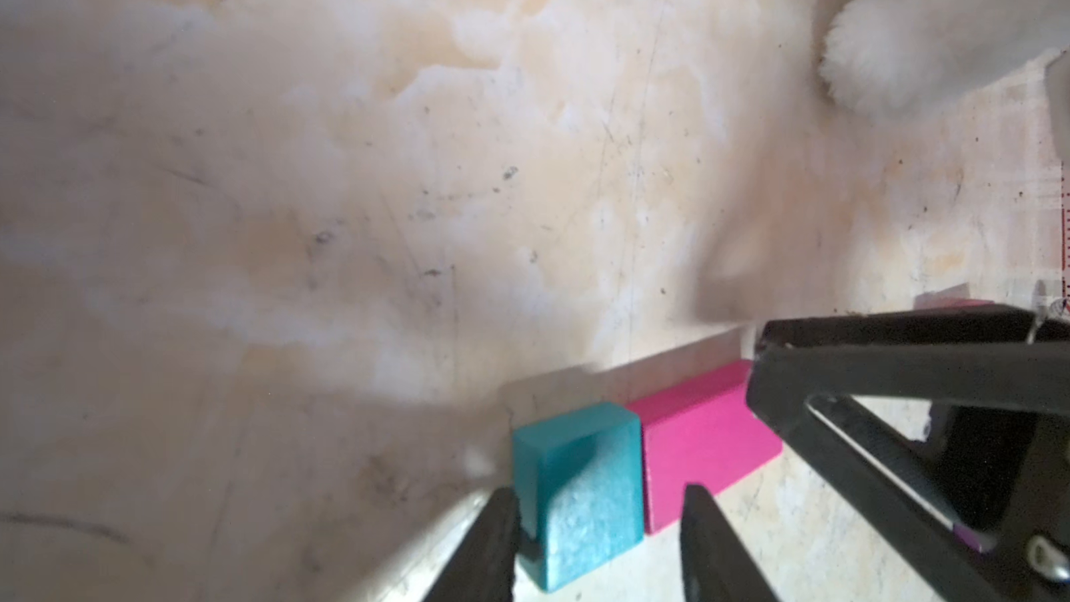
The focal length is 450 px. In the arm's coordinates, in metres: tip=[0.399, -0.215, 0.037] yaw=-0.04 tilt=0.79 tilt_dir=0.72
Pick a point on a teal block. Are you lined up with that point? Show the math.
Teal block: pixel (576, 484)
Spot straight below the gripper: (573, 495)
Gap right in the image ≈ 0.001 m
Gap up in the image ≈ 0.003 m
Image right, in the arm's axes = (cos(yaw), sin(yaw)) = (cos(-0.04), sin(-0.04)) = (0.999, -0.040)
Image up, in the arm's axes = (-sin(yaw), cos(yaw)) = (0.040, 0.999)
Move = gap right × image right + gap up × image up = 0.001 × (0.999, -0.040) + 0.003 × (0.040, 0.999) = (0.001, 0.003) m
Target = tip + move = (0.399, -0.215) + (0.001, 0.003) = (0.400, -0.212) m
Distance to move = √(0.001² + 0.003²) = 0.003 m
Lined up (within 0.02 m)? 0.003 < 0.02, so yes
